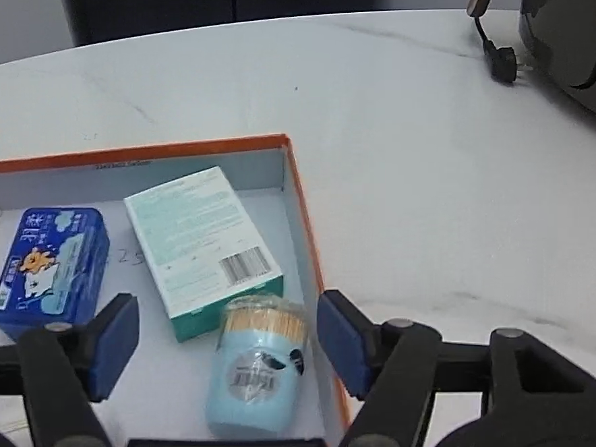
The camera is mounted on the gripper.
Comparing the light blue toothpick jar at <257, 371> with the teal box at <204, 248>, the object at greater depth is the teal box.
From the lens, the blue tin at <51, 263> is about 29.2 centimeters away.
From the image, the width of the teal box at <204, 248> is estimated at 6.8 centimeters.
